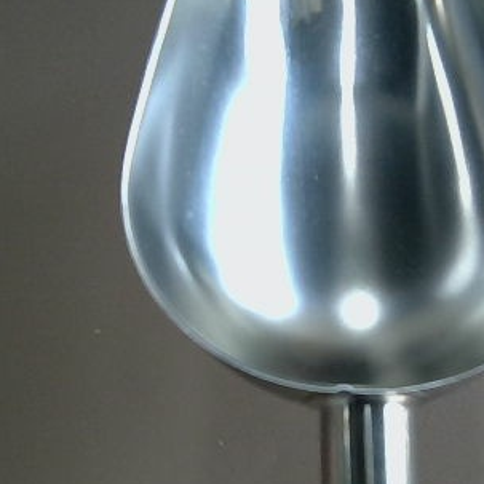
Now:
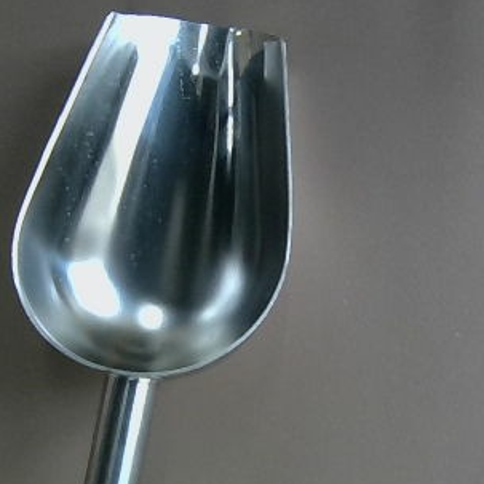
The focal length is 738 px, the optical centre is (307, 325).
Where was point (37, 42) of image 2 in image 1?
hidden
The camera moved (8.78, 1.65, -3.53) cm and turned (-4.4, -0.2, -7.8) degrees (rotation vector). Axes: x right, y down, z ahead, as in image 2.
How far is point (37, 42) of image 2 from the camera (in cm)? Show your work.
Same point in image 1: hidden, so can't triangulate
Depth ≈ 29.8 cm
